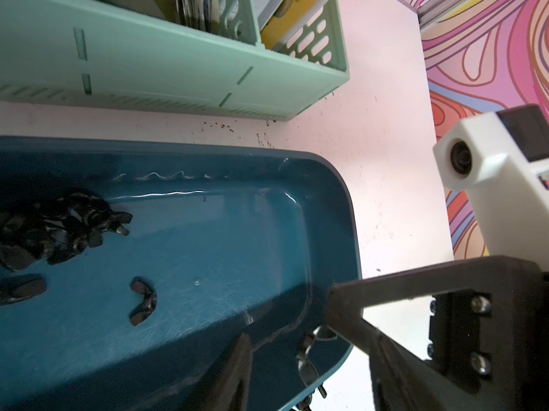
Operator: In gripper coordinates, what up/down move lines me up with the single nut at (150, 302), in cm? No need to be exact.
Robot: down: 4
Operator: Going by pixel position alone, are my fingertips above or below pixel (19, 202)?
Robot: Below
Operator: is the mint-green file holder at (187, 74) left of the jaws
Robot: Yes
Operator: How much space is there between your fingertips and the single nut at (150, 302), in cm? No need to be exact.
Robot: 13
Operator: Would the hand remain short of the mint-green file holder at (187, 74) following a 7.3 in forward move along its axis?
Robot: No
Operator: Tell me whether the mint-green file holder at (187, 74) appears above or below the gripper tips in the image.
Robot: Above
